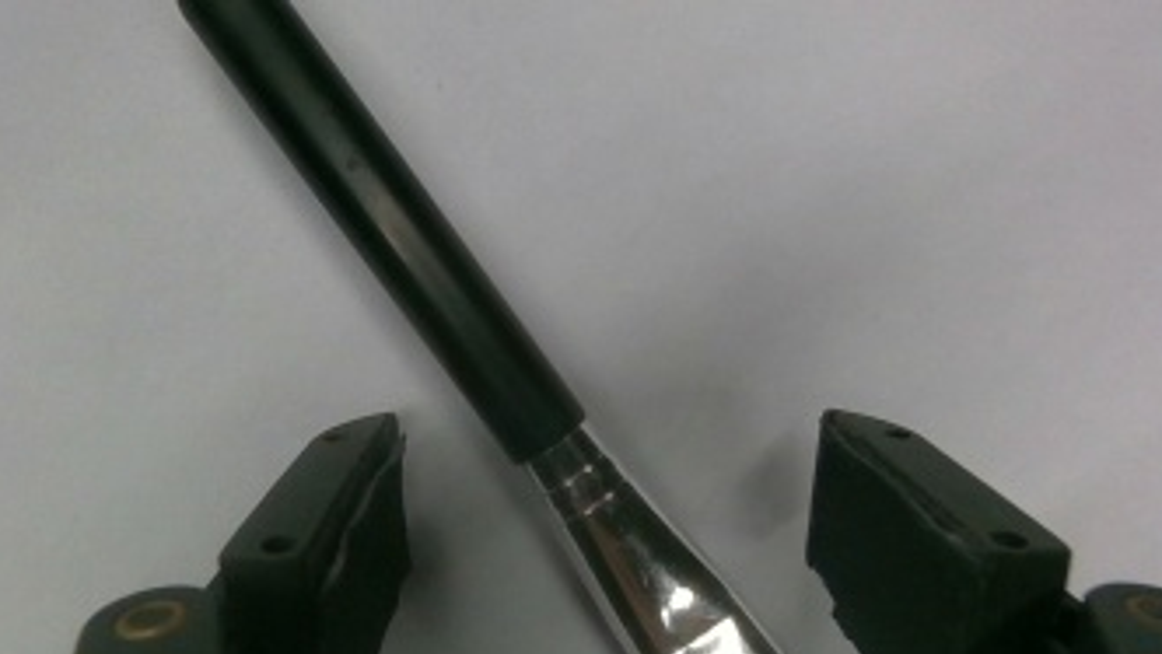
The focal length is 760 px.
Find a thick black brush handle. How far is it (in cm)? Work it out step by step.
Location: (274, 61)
Opposite edges: (351, 236), (418, 186)
Size in the image = sqrt((418 - 351)**2 + (236 - 186)**2) = 84 px
Real size ~ 1.0 cm
Distance = focal length * real size / size in the image = 760 * 1.0 / 84 = 9.0 cm
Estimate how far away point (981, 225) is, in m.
0.115
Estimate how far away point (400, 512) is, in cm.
9.4
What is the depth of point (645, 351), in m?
0.110
